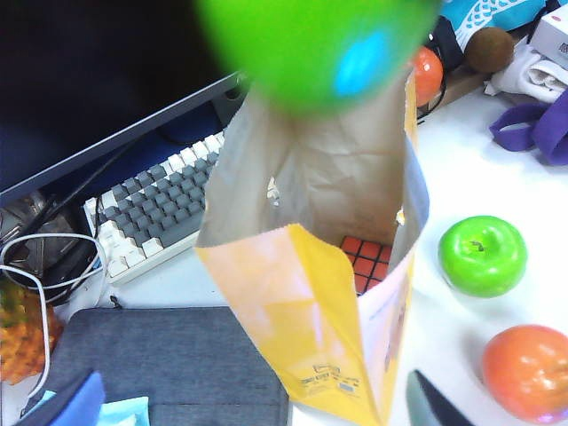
<question>remaining fingertip advance to the yellow paper bag at (311, 311)?
Options: 38 centimeters | 10 centimeters | 16 centimeters | 24 centimeters</question>
<answer>10 centimeters</answer>
<question>What is the lateral distance, with direction, from the gripper tips to the yellow paper bag at (311, 311)?</question>
<answer>right by 2 centimeters</answer>
<question>Fingertips to the red cube at (368, 261): how far?
Options: 9 centimeters | 32 centimeters | 62 centimeters | 17 centimeters</question>
<answer>32 centimeters</answer>
